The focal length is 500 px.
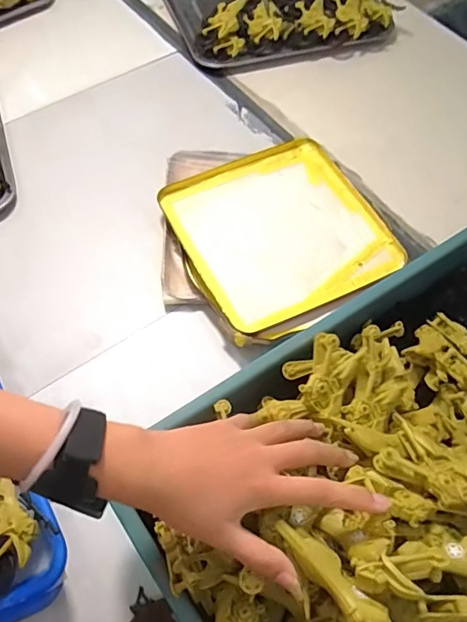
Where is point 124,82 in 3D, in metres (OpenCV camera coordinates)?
(-0.170, -0.350, 0.788)

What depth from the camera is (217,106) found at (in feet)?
2.518

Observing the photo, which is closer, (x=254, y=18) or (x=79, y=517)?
(x=79, y=517)

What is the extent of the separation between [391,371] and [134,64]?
635 mm

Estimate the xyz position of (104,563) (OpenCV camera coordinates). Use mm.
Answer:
(-120, 235, 441)

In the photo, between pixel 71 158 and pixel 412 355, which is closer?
pixel 412 355

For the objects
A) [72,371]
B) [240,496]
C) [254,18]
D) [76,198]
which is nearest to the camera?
[240,496]

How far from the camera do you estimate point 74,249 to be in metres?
0.626

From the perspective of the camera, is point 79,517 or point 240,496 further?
point 79,517

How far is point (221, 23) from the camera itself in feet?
2.644

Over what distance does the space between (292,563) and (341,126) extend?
0.657 meters

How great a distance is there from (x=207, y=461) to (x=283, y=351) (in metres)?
0.171

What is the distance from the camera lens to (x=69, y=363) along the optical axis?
54.7 centimetres

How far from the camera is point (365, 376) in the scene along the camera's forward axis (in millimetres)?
439

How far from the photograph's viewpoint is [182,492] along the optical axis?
1.002ft

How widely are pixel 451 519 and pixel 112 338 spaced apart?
1.253 ft

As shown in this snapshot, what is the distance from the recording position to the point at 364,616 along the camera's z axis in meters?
0.286

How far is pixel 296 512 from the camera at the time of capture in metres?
0.337

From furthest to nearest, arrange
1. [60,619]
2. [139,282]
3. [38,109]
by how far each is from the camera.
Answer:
[38,109] > [139,282] > [60,619]

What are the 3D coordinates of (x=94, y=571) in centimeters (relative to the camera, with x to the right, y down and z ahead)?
(-12.8, 24.1, 43.8)

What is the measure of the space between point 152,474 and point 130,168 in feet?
1.620

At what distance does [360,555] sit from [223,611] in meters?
0.115

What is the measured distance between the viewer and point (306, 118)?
79.7cm
